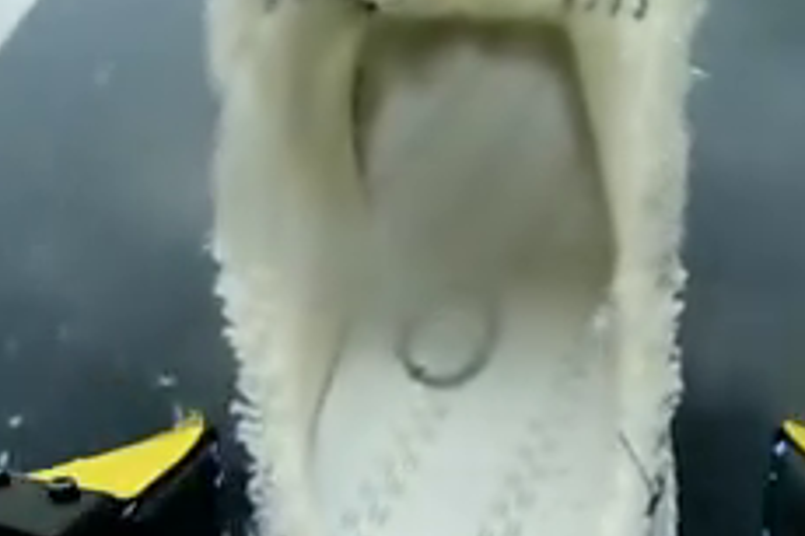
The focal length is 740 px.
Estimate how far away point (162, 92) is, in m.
0.273
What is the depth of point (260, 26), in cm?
13.4
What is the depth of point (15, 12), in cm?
147.8
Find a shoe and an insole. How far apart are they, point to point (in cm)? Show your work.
Shoe: pixel (467, 331), depth ≈ 16.6 cm
Insole: pixel (488, 401), depth ≈ 15.1 cm
Difference in the image plane ≈ 1.3 cm
Depth difference = 16.6 - 15.1 = 1.5 cm
Distance = √(difference in the image plane² + depth difference²) = √(1.3² + 1.5²) = 2.0 cm
